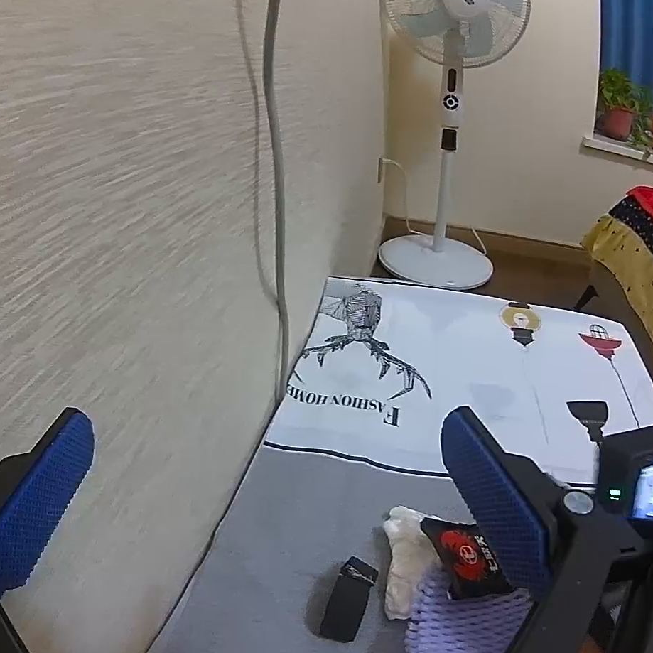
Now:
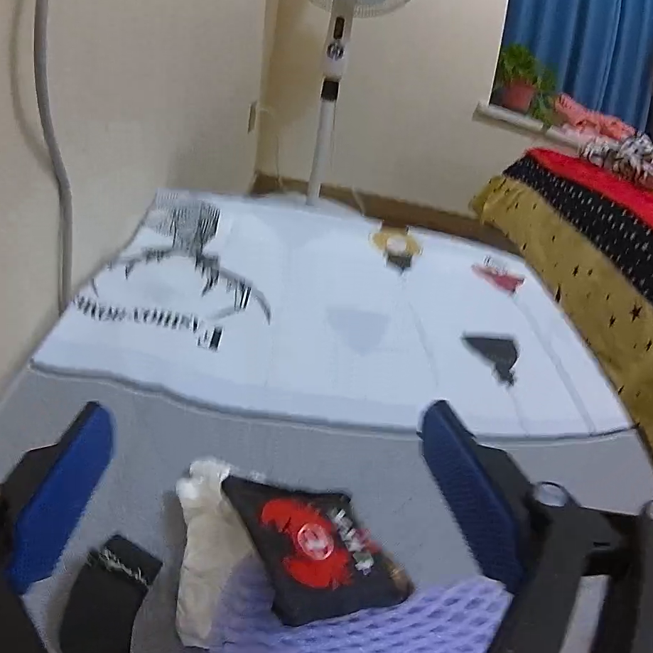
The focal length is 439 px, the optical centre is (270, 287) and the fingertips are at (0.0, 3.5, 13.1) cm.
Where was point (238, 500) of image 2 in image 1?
[428, 531]
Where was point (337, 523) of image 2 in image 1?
[479, 543]
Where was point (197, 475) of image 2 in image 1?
[396, 517]
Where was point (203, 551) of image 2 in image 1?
[403, 563]
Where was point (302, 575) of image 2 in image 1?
[462, 573]
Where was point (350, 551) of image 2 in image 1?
[486, 559]
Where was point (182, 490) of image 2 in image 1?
[388, 527]
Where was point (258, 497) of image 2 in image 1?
[439, 529]
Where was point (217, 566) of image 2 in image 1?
[413, 571]
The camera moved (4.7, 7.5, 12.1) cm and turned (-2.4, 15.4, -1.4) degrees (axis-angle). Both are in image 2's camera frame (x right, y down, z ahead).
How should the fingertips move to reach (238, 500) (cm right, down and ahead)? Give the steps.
Same point in image 1: (428, 531)
Lens distortion: too large to triangulate
Depth by eye ~ 15.9 cm
Right of the camera ~ -1.3 cm
Down from the camera ~ 8.4 cm
From the fingertips = (right, down, depth) - fingertips = (-1.3, 8.4, 15.9) - (0.0, 3.5, 13.1) = (-1.3, 4.9, 2.8) cm
Between the fingers? no
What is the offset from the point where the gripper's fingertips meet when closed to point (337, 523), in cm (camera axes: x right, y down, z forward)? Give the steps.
Same point in image 1: (479, 543)
Lens distortion: too large to triangulate
Depth by eye ~ 17.3 cm
Right of the camera ~ 3.0 cm
Down from the camera ~ 10.4 cm
From the fingertips = (right, down, depth) - fingertips = (3.0, 10.4, 17.3) - (0.0, 3.5, 13.1) = (3.0, 6.9, 4.2) cm
Between the fingers? no
